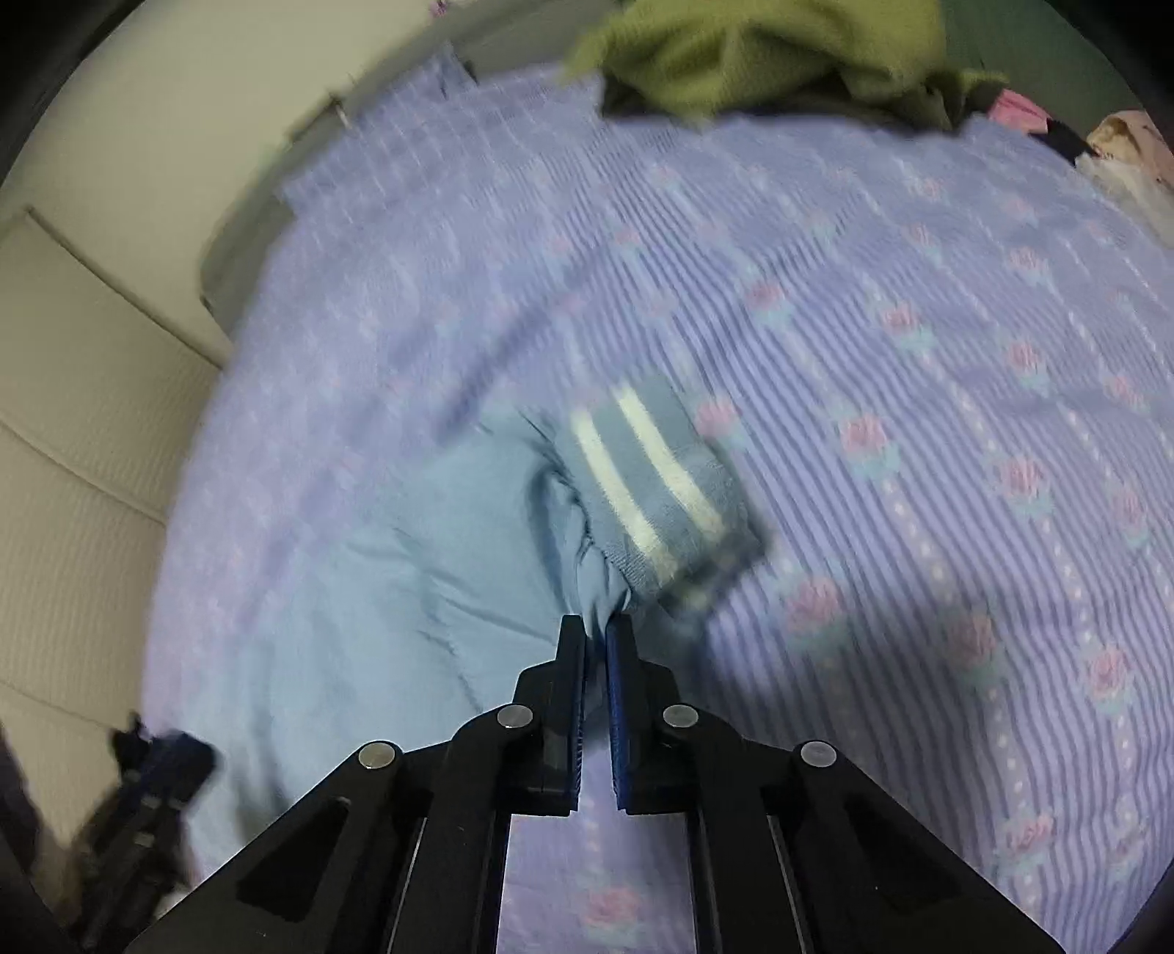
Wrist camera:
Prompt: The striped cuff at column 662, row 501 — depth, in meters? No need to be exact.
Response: 0.14 meters.

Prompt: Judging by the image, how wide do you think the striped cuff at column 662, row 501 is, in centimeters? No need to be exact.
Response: 5 centimeters.

